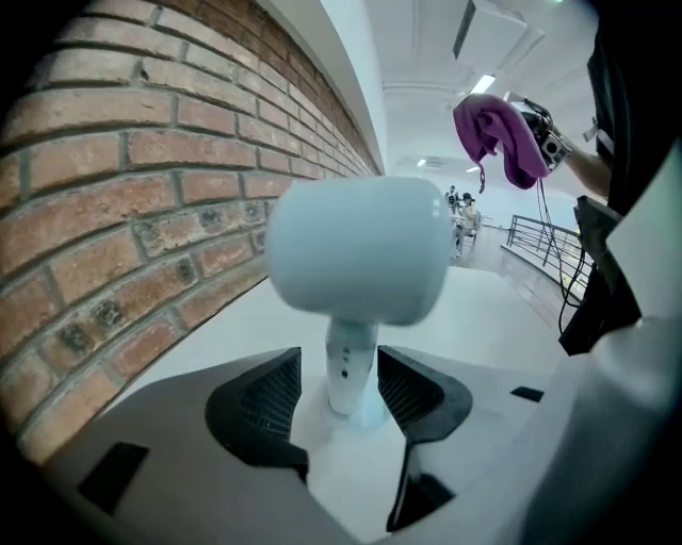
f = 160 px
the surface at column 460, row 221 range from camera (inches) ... 89.9
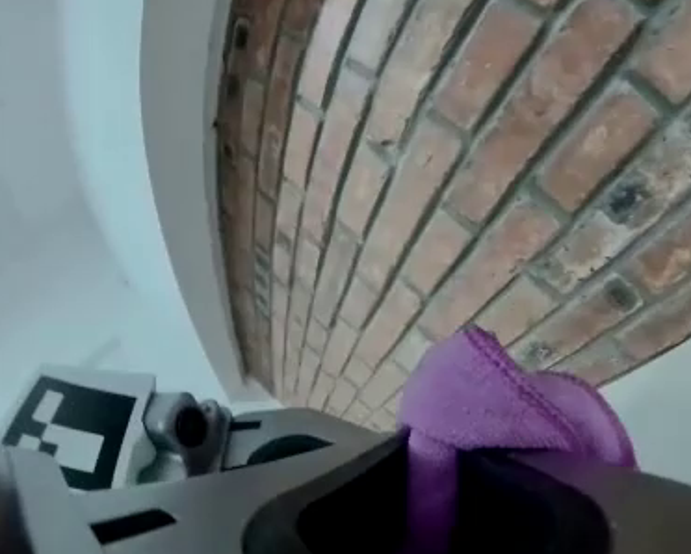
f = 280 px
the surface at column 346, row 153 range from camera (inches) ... 13.1
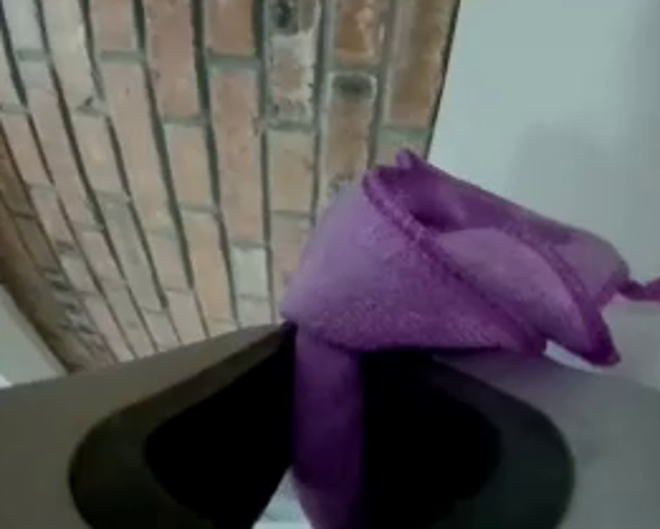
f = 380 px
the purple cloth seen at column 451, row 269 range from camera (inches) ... 3.5
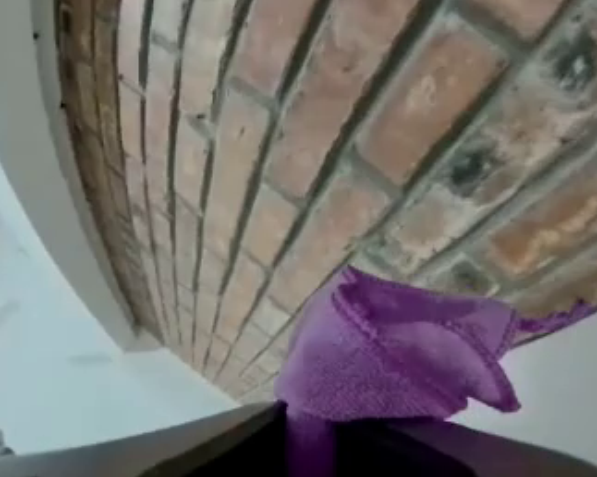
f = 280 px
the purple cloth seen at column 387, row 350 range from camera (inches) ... 3.1
